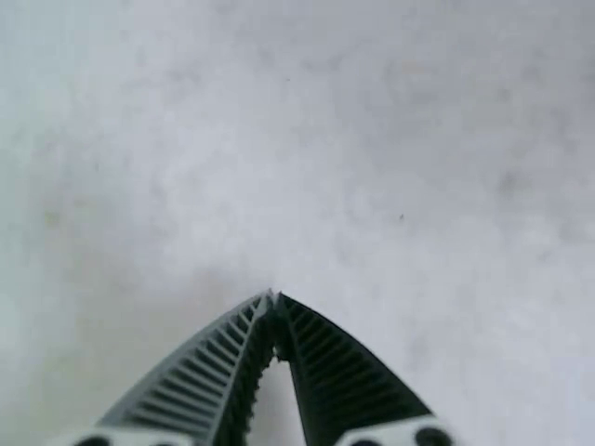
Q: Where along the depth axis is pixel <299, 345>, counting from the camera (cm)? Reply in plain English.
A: The distance from the camera to pixel <299, 345> is 10.8 cm.
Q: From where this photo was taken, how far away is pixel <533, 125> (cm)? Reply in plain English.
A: The camera is separated from pixel <533, 125> by 13.2 cm.
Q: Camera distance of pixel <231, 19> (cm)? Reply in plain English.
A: Pixel <231, 19> has a depth from the camera of 15.0 cm.
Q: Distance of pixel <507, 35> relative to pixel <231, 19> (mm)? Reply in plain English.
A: The estimated distance from pixel <507, 35> to pixel <231, 19> is 92 mm.
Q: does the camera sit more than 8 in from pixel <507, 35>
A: no
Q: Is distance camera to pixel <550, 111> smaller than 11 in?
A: yes
